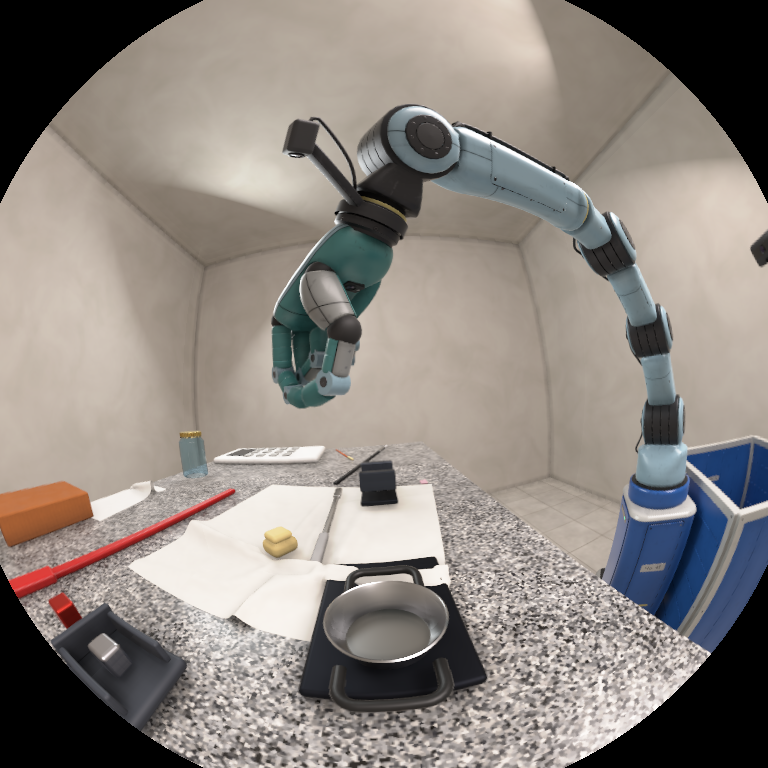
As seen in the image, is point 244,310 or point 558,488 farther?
point 244,310

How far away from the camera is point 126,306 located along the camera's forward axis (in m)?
1.16

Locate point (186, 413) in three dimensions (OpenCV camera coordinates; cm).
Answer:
(-190.8, 28.5, 194.7)

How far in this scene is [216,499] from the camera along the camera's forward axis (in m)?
0.49

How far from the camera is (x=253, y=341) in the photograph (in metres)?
2.16

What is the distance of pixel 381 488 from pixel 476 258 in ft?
8.31

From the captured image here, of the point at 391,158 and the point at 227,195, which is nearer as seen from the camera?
the point at 391,158

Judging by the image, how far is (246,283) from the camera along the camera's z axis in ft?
7.21

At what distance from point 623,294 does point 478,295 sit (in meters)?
2.11

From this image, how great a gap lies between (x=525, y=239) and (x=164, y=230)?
3.63m

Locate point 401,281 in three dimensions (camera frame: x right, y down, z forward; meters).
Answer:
(0.163, -0.956, 2.254)

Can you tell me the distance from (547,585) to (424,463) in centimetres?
66.9

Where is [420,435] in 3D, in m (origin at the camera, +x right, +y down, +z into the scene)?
(0.315, 0.444, 2.160)

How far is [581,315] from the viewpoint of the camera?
5.391 ft

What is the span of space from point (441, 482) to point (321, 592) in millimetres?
460

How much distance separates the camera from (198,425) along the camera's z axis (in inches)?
81.80

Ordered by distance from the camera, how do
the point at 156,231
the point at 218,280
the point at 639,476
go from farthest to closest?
1. the point at 218,280
2. the point at 156,231
3. the point at 639,476

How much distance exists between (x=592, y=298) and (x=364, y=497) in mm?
2155

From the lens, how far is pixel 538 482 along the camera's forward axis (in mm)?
2123

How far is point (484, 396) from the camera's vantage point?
220.7 cm

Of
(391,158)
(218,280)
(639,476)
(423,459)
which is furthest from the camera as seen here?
(218,280)

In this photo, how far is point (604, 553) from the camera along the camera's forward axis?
0.80m

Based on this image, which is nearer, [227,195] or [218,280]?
[227,195]
